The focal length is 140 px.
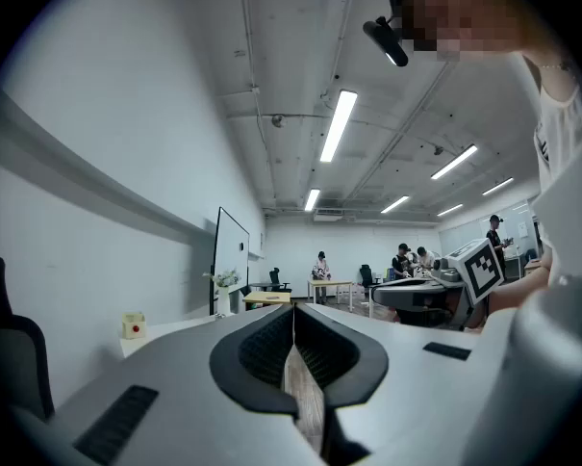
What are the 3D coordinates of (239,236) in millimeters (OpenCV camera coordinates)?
(-779, 53, 2106)

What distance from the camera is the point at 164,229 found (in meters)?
0.981

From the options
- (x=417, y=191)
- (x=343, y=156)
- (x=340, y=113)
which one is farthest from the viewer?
(x=417, y=191)

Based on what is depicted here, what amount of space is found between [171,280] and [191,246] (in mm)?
438

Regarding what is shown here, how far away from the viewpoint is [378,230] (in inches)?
238.65

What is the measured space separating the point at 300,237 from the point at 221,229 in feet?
15.596

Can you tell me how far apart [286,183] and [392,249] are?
553.6cm

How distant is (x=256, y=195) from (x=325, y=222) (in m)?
3.277

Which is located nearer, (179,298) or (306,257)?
(179,298)

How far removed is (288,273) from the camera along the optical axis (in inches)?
222.95

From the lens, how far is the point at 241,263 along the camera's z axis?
2219 mm

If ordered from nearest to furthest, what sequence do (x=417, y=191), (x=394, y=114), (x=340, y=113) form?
1. (x=340, y=113)
2. (x=394, y=114)
3. (x=417, y=191)

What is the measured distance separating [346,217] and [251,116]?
5099mm

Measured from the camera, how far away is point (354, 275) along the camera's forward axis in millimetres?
5602

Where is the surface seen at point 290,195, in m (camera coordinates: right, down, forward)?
(-0.034, -1.277, 4.889)

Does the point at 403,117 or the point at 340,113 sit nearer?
the point at 340,113

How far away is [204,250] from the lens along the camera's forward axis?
1.637 meters

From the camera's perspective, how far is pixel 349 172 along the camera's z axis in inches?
149.92

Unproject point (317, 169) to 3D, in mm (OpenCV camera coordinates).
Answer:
(722, -1690, 3657)

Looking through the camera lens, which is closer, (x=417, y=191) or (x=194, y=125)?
(x=194, y=125)

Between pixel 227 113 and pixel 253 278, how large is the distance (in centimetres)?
413.5

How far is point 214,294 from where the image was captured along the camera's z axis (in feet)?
3.954

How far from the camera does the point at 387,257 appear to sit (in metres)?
5.722
